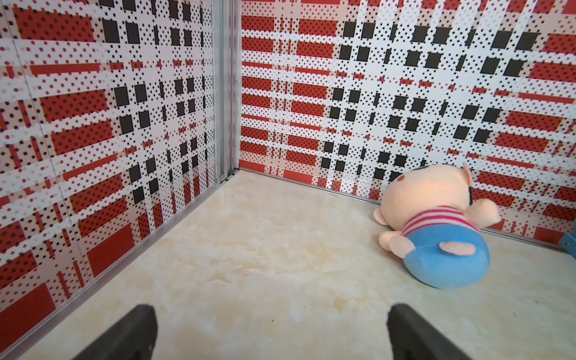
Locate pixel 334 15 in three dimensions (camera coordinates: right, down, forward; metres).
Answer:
(0.078, -0.268, 0.438)

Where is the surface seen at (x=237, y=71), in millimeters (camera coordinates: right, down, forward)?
(-111, -218, 521)

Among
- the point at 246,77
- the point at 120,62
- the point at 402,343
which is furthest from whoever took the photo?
the point at 246,77

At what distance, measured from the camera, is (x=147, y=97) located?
34.0 cm

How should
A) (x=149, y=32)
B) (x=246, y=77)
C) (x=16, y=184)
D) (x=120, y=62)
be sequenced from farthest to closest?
(x=246, y=77) → (x=149, y=32) → (x=120, y=62) → (x=16, y=184)

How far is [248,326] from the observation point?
0.247m

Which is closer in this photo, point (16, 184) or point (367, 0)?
point (16, 184)

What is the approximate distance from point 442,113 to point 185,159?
472 millimetres

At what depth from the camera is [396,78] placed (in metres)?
0.454

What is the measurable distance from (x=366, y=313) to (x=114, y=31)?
417 mm

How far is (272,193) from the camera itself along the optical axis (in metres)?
0.483

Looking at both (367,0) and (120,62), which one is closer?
(120,62)

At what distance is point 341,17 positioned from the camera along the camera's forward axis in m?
0.438

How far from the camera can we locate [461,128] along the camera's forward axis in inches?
18.14

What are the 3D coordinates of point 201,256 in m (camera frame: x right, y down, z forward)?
(-0.116, 0.095, 0.318)

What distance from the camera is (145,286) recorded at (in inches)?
10.56

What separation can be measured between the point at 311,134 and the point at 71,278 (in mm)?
452

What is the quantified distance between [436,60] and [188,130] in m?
0.443

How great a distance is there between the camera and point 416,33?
42.1 cm

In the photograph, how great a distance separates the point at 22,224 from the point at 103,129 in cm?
12.3

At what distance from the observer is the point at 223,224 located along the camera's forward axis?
1.253ft

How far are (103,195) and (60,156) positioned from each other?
7.5 cm

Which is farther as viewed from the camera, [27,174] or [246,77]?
[246,77]
